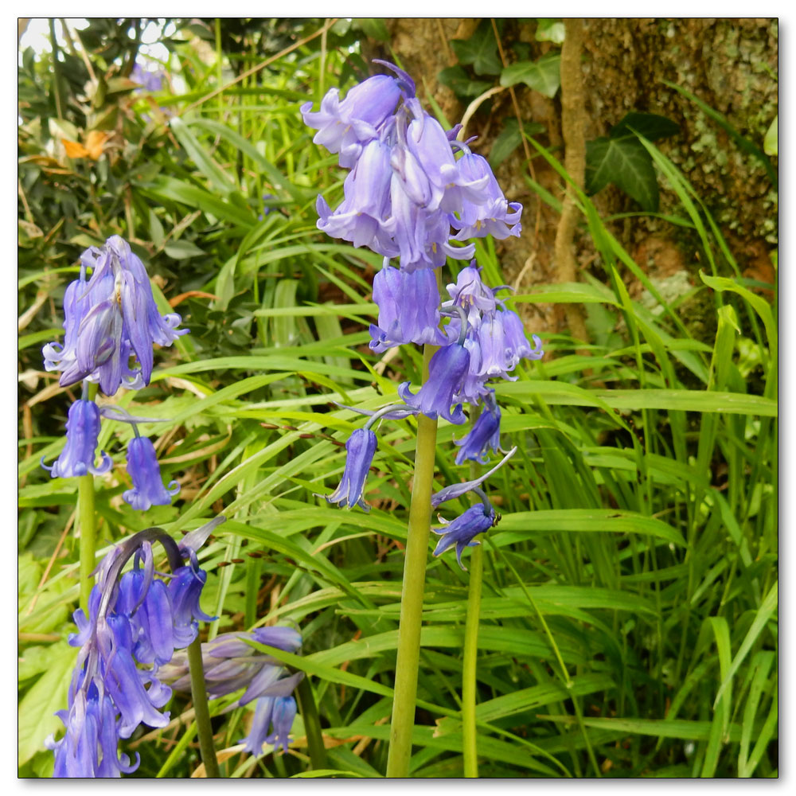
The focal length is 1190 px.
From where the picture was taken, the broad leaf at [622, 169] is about 53 cm away.
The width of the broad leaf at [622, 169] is 4 cm.
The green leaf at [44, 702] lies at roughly 43 cm from the camera.
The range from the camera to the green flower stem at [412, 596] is 31 cm.
